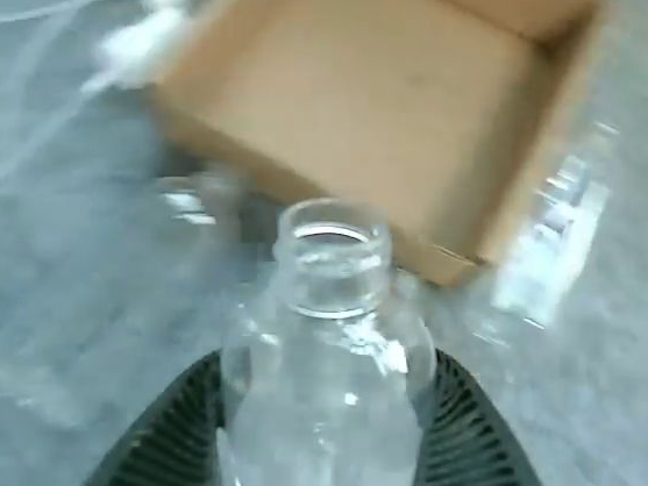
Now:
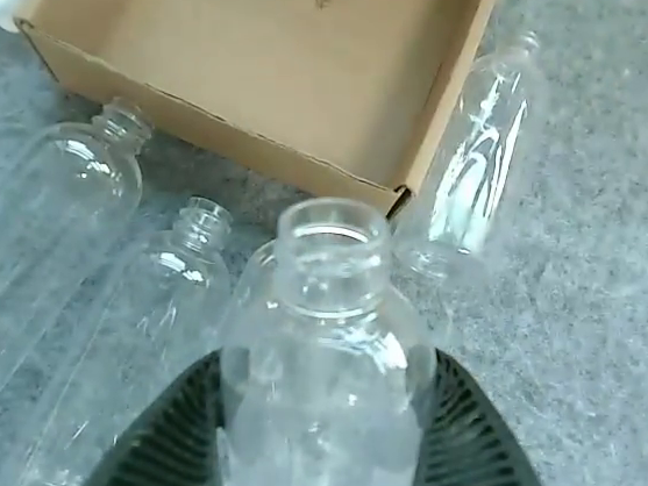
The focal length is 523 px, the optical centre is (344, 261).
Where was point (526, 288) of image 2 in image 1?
[588, 364]
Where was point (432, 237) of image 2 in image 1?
[496, 305]
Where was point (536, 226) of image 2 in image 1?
[602, 305]
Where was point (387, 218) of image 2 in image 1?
[459, 283]
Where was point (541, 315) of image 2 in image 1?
[601, 392]
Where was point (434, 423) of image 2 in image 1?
on the gripper
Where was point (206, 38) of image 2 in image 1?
[294, 105]
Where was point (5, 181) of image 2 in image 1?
[103, 224]
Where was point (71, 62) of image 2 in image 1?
[178, 122]
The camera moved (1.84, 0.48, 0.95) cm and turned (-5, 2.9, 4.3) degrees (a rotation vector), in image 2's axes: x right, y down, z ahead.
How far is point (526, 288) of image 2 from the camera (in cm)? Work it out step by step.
In image 1: (588, 364)
Lens distortion: small
Without the rotation = (588, 364) rotated by (5, -2.9, -4.3) degrees = (559, 299)
Disparity in x = 559 - 526 = 33 px
Pixels from centre = 559 - 344 = 215 px
Depth = (focal length * move right - pixels from centre * move ahead) / disparity = (523 * 1.84 - 215 * 0.95) / 33 = (962.32 - 204.25) / 33 = 758.07 / 33 = 23.0 cm
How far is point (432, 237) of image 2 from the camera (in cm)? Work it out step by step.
In image 1: (496, 305)
Lens distortion: small
Without the rotation = (496, 305) rotated by (5, -2.9, -4.3) degrees = (468, 249)
Disparity in x = 468 - 432 = 36 px
Pixels from centre = 468 - 344 = 124 px
Depth = (focal length * move right - pixels from centre * move ahead) / disparity = (523 * 1.84 - 124 * 0.95) / 36 = (962.32 - 117.8) / 36 = 844.52 / 36 = 23.5 cm
